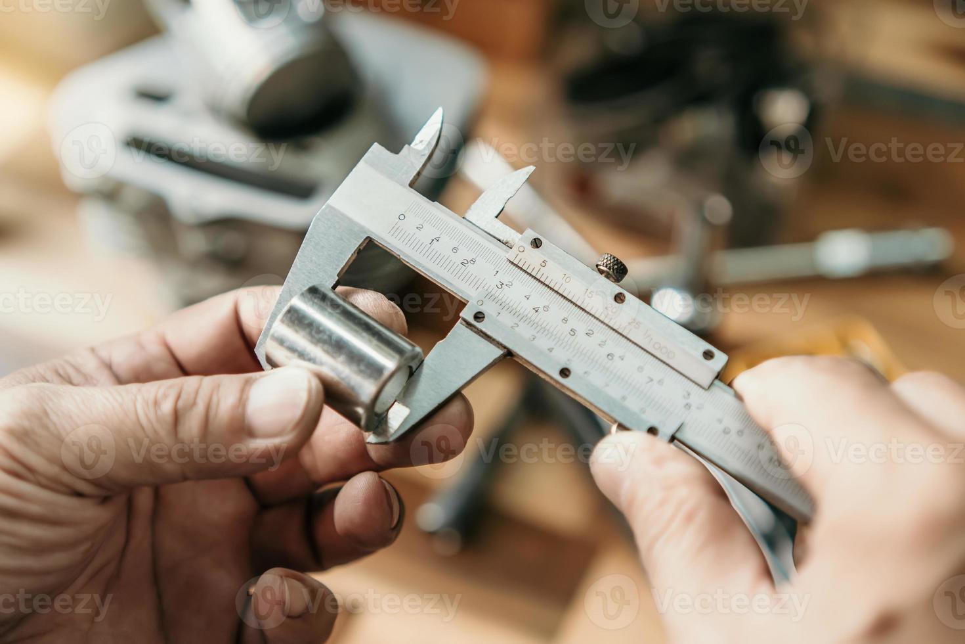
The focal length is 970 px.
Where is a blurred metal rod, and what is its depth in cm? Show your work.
Location: (813, 257)
Opposite edges: (631, 275), (952, 245)
Span in the image = sqrt((952 - 631)**2 + (275 - 245)**2) = 322 px
Real span ~ 13.8 cm
Distance = focal length * real span / span in the image = 970 * 13.8 / 322 = 41.6 cm
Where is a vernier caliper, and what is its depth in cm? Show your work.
Location: (503, 326)
Opposite edges: (302, 249), (812, 504)
Span in the image = sqrt((812 - 302)**2 + (504 - 249)**2) = 570 px
Real span ~ 15.2 cm
Distance = focal length * real span / span in the image = 970 * 15.2 / 570 = 25.9 cm
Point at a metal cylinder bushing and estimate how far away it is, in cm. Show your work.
Location: (344, 354)
Opposite edges: (281, 312), (398, 393)
Span in the image = sqrt((398 - 281)**2 + (393 - 312)**2) = 142 px
Real span ~ 3.6 cm
Distance = focal length * real span / span in the image = 970 * 3.6 / 142 = 24.6 cm
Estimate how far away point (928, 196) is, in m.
0.443
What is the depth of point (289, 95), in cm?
35.0
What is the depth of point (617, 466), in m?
0.252
